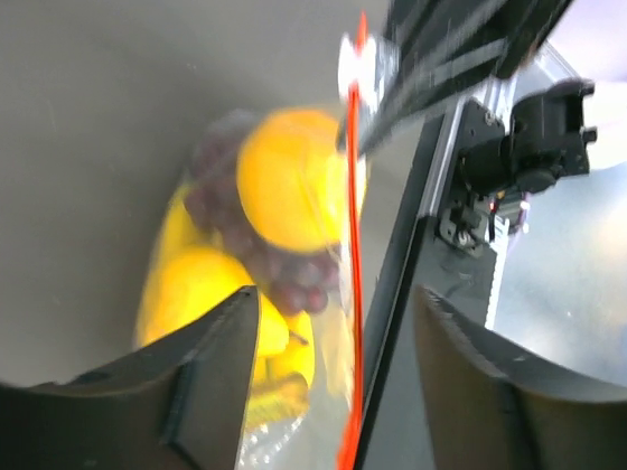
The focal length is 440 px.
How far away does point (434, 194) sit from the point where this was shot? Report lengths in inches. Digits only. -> 19.2
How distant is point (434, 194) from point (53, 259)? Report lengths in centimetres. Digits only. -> 36.9
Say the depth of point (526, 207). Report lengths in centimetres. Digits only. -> 56.5
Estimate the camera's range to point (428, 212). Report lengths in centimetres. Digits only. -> 48.0
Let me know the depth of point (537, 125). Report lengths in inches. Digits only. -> 15.9
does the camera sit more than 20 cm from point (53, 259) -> Yes.
